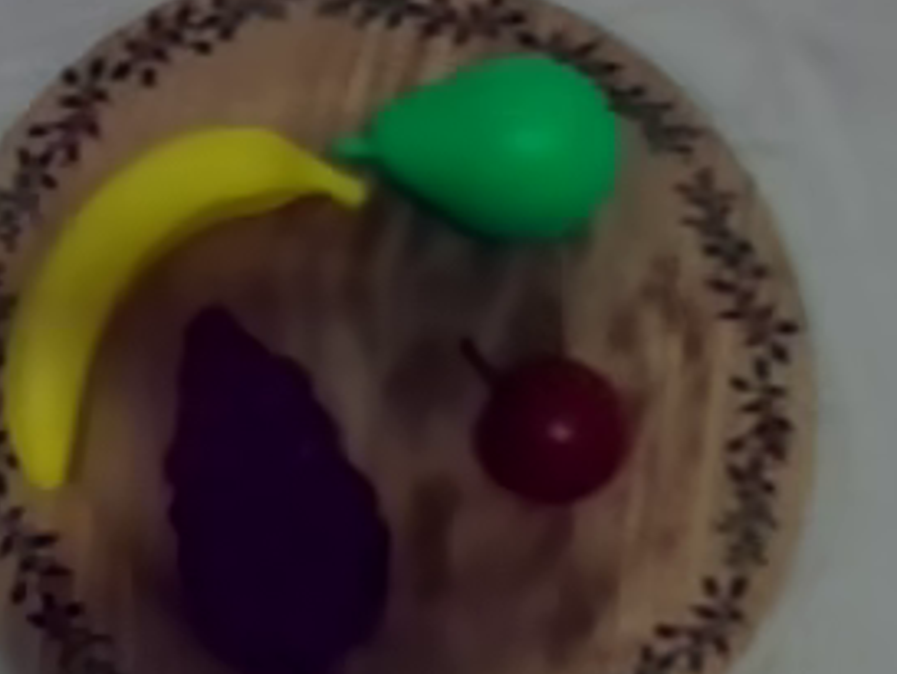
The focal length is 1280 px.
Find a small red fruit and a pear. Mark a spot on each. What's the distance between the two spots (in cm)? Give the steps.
Small red fruit: pixel (553, 429), depth ~ 39.4 cm
Pear: pixel (491, 149), depth ~ 38.3 cm
Gap across the image ~ 8.9 cm
Depth gap = 39.4 - 38.3 = 1.1 cm
Straight-line distance = sqrt(gap across the image**2 + depth gap**2) = sqrt(8.9**2 + 1.1**2) = 9.0 cm
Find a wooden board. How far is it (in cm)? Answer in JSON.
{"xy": [734, 304], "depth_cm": 45.0}
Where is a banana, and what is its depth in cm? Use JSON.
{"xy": [133, 251], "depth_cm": 37.3}
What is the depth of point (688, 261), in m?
0.447
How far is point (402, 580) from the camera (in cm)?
40.7
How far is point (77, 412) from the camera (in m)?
0.381
